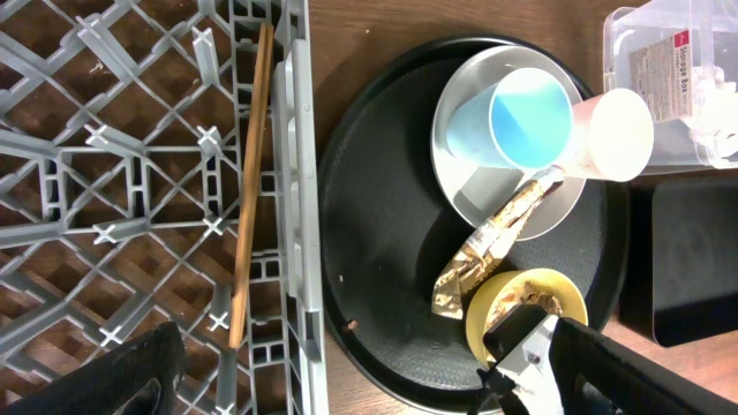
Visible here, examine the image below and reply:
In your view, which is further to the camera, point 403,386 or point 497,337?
point 403,386

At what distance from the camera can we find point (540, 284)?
35.7cm

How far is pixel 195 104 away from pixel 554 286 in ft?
1.157

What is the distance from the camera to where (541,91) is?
0.991ft

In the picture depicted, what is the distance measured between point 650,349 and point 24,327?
2.009 ft

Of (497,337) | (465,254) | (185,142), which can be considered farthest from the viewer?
(465,254)

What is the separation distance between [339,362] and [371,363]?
2.9 cm

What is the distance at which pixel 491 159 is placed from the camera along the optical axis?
0.294 metres

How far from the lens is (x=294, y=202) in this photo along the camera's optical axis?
0.251 meters

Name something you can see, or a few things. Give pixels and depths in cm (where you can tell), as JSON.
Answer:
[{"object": "gold foil wrapper", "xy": [490, 235], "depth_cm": 34.0}, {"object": "small yellow bowl", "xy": [486, 308], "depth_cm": 33.6}, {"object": "grey plate", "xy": [484, 81]}]

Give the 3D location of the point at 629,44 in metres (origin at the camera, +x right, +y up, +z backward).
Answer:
(0.282, 0.178, -0.403)

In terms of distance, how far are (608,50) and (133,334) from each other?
21.44 inches

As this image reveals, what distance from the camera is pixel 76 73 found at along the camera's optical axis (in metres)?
0.264

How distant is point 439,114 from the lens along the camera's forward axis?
342 mm

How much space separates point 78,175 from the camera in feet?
0.831

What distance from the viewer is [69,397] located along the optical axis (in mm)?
61

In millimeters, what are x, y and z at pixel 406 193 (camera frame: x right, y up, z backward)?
(34, 14, -349)

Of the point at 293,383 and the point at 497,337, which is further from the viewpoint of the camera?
the point at 293,383
